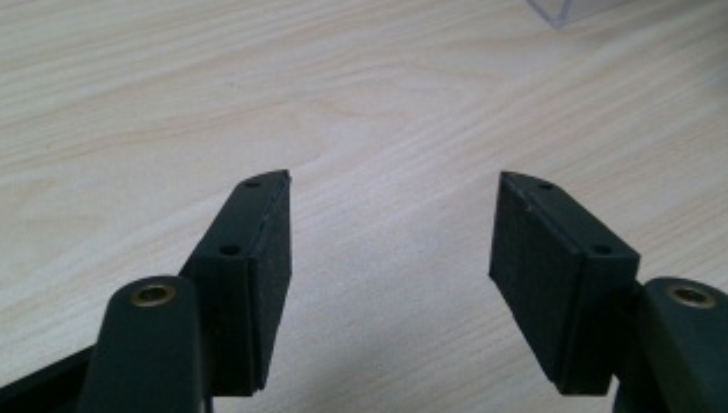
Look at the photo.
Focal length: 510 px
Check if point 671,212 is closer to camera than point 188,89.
yes
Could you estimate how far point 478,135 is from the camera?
roughly 0.173 metres
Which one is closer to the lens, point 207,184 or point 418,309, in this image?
point 418,309
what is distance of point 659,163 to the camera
roughly 0.167 metres
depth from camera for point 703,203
roughly 0.159 metres
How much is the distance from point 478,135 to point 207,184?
roughly 0.092 metres
